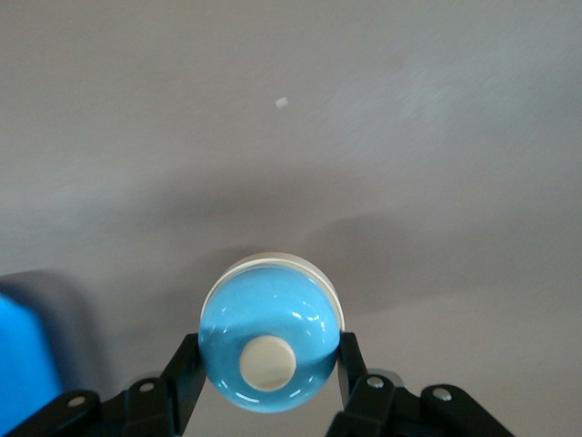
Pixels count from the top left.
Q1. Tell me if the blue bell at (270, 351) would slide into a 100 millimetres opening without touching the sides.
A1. Yep

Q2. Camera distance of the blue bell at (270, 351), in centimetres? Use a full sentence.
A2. The depth of the blue bell at (270, 351) is 12.3 centimetres.

